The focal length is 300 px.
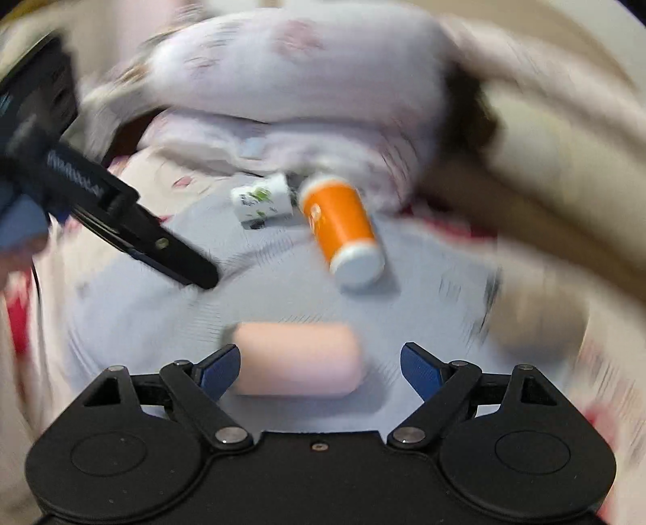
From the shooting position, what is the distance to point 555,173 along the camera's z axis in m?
0.325

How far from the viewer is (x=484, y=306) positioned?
0.328 meters

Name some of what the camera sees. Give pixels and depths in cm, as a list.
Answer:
- orange paper cup [338,222]: 33.7 cm
- white patterned cup [263,200]: 40.4 cm
- taupe cup [537,319]: 23.5 cm
- pink cup [295,364]: 21.3 cm

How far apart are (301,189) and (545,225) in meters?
0.395

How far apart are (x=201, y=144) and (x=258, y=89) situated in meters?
0.189

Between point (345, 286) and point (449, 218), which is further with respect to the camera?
point (449, 218)

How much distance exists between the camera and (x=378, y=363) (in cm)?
28.0

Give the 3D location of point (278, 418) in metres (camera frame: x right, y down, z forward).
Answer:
(-0.037, 0.120, 0.239)

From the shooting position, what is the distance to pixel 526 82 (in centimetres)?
30.2

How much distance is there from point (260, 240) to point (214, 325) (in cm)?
14.6

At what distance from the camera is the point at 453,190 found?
44.5 centimetres

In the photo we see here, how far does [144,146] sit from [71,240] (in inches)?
12.79

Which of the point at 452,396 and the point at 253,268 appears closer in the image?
the point at 452,396

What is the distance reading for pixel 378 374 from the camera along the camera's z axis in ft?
0.890

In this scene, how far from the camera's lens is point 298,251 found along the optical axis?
1.283 feet

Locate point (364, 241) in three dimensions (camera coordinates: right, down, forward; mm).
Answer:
(46, -42, 316)

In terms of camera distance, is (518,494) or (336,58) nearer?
(518,494)

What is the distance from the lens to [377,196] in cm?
43.6
